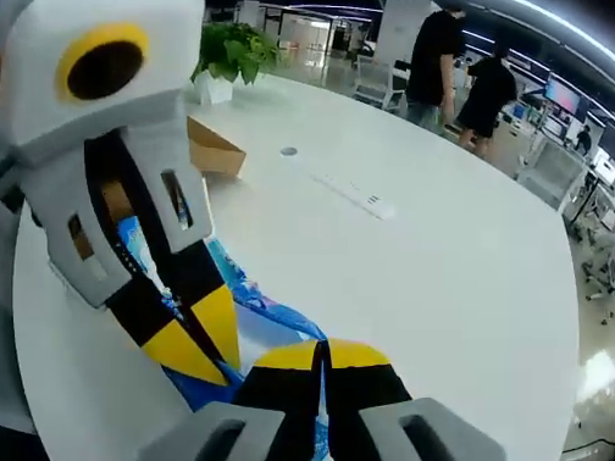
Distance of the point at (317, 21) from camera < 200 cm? No
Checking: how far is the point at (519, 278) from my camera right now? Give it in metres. 0.32
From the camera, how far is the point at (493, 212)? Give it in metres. 0.47
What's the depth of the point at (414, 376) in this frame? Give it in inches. 8
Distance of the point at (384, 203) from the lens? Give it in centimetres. 43
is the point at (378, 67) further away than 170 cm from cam Yes
